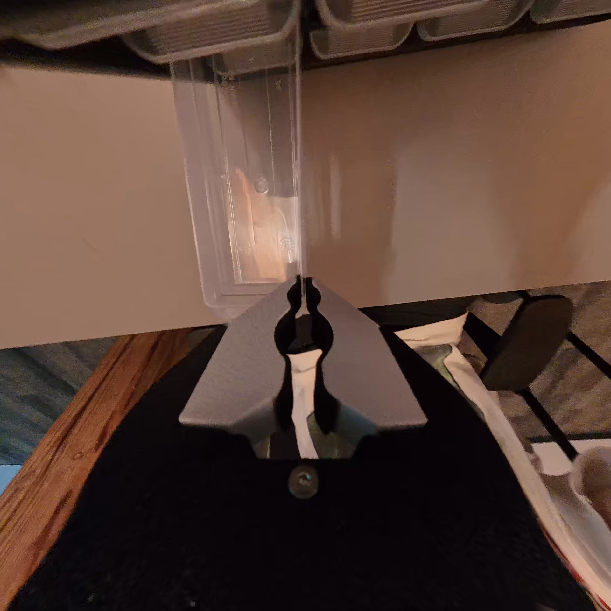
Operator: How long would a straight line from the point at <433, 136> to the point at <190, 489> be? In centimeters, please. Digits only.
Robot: 27.5
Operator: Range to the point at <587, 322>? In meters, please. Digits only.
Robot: 1.358
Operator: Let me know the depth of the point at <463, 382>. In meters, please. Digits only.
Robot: 0.423
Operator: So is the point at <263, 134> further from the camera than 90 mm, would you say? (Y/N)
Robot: Y.
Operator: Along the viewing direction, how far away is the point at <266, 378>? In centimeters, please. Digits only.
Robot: 7.6
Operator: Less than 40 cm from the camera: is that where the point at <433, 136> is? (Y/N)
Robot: Y.
